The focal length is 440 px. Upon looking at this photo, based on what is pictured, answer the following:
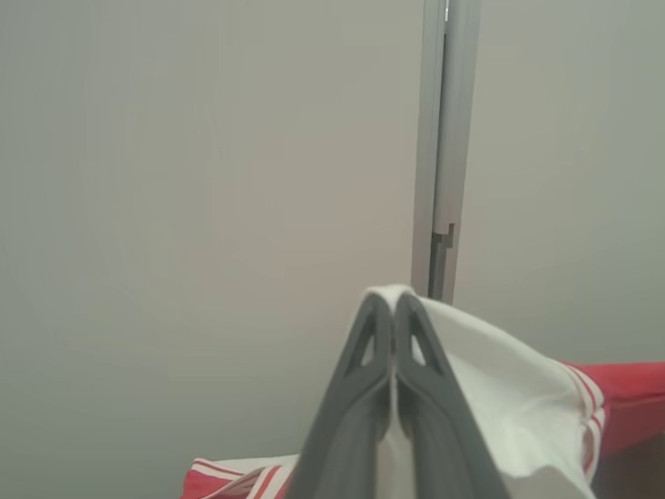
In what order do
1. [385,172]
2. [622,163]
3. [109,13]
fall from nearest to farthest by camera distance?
[109,13], [385,172], [622,163]

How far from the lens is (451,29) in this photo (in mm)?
534

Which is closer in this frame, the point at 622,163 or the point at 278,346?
the point at 278,346

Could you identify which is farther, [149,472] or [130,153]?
[149,472]

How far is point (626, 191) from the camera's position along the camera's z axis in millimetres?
644

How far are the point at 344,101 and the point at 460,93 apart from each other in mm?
154

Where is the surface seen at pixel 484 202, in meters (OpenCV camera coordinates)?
(0.209, -0.064, 0.594)

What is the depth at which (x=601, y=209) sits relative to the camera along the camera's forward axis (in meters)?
0.64

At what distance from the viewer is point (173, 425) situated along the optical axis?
0.54m

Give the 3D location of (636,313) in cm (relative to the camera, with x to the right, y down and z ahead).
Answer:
(53.8, 11.2, 71.0)

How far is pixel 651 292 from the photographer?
0.71 metres

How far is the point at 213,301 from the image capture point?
0.52 meters

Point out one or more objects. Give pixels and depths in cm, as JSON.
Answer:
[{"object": "metal post", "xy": [449, 111], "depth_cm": 55.5}]

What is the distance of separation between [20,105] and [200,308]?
0.814 feet

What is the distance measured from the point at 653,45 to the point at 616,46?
7.1 centimetres

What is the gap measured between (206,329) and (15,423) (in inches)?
8.34

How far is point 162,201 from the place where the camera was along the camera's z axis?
1.595ft

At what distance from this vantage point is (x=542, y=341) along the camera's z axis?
673 millimetres
